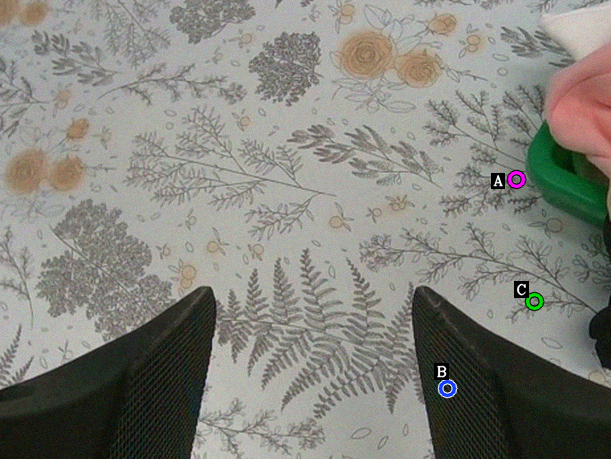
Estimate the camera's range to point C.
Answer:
Estimated at 29.9 centimeters.
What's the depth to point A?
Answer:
I'd say 32.2 centimeters.
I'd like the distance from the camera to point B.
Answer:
Maybe 10.8 centimeters.
